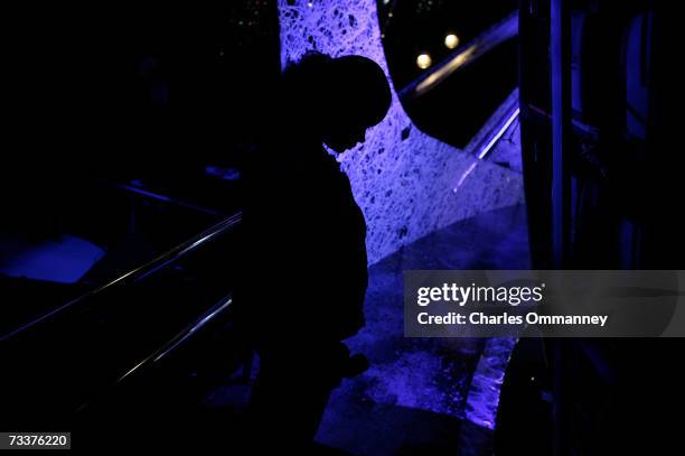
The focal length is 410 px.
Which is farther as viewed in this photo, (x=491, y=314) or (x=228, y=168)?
(x=228, y=168)

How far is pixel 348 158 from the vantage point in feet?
11.0

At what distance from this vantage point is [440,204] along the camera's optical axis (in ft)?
15.3

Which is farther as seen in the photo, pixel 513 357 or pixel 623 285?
pixel 513 357

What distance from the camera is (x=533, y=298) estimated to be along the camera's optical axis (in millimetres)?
3562

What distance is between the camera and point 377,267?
13.0ft

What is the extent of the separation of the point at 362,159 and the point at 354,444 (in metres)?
2.18

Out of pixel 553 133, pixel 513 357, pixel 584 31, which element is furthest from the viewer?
pixel 513 357

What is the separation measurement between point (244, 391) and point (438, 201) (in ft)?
9.76

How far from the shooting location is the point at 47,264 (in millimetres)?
5008

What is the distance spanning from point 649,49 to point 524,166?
1.32 meters

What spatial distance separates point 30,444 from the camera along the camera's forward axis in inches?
64.8

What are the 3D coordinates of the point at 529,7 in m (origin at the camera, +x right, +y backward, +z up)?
(1.14, -2.51, 1.35)

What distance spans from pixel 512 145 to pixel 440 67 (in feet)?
4.47

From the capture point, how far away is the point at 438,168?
4.46 metres

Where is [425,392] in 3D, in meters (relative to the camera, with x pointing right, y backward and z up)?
(0.53, -2.61, -1.04)

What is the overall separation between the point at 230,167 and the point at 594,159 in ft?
13.5

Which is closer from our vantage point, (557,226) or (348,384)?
(557,226)

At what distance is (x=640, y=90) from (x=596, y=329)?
3.77 ft

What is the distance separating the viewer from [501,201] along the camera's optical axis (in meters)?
5.45

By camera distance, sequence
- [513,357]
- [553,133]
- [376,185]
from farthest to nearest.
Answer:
[376,185] → [513,357] → [553,133]

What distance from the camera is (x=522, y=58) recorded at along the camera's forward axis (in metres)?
2.84

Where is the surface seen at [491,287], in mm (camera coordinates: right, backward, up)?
(1386, -3814, -550)
